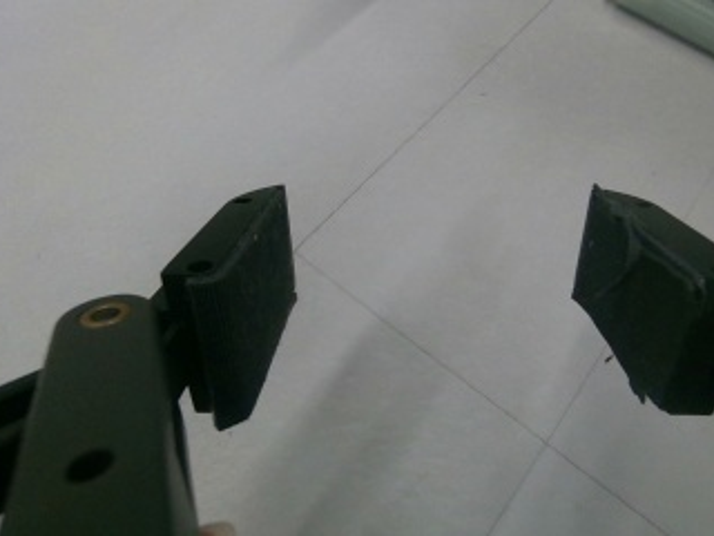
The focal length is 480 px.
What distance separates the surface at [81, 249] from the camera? 16.4 cm or so.
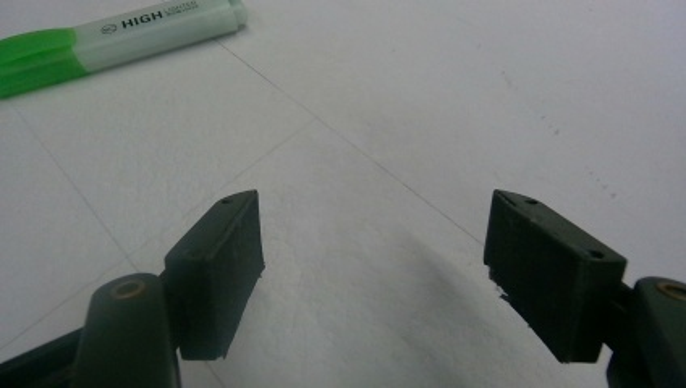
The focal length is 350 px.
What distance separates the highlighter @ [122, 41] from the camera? 16.5 cm or so.
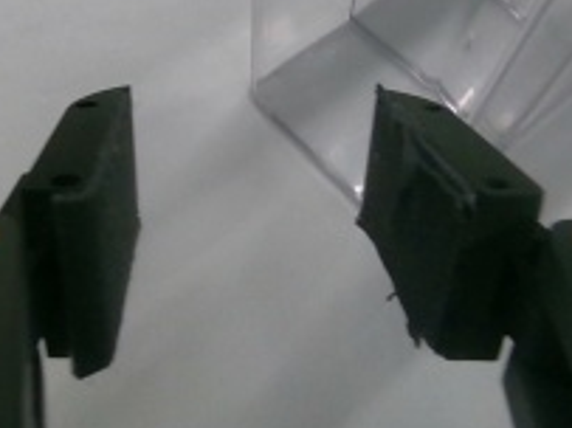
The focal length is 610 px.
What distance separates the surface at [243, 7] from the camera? 18.6 cm or so.
